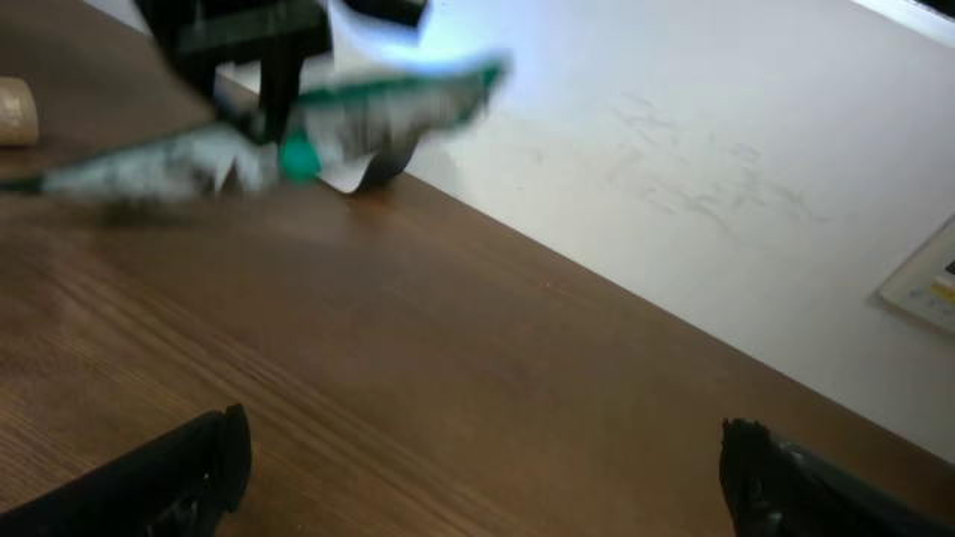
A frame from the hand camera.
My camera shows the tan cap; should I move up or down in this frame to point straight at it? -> up
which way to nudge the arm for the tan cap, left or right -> left
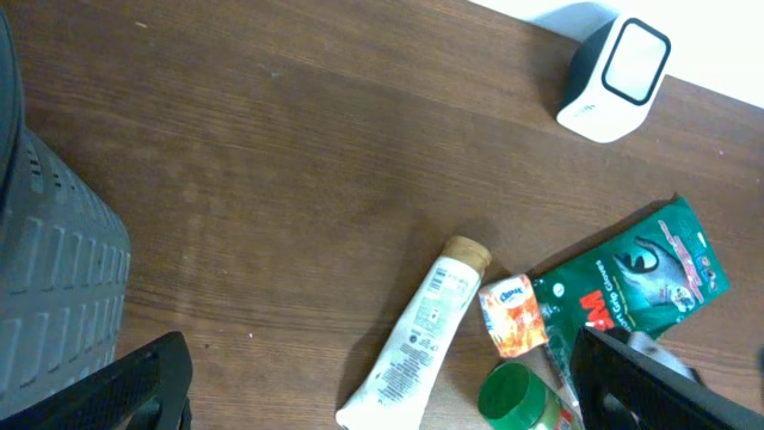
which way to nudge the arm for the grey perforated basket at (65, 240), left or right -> left
